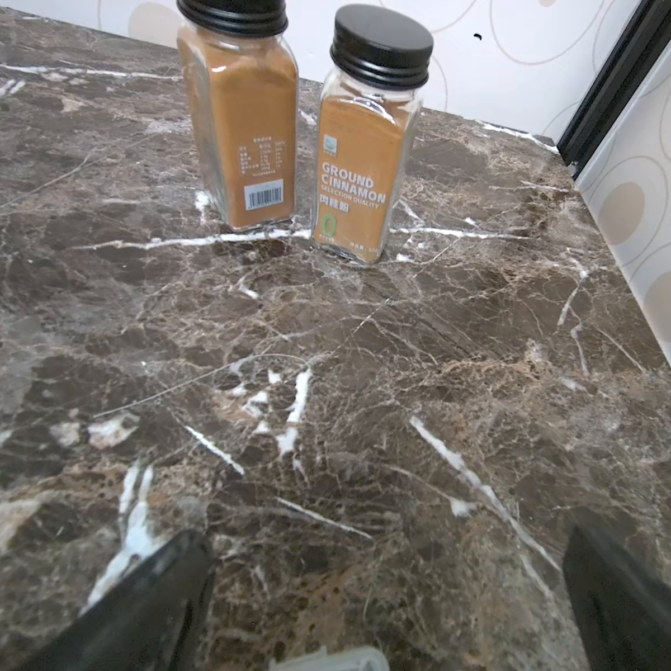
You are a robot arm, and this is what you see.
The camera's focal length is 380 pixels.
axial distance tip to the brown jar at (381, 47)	0.113 meters.
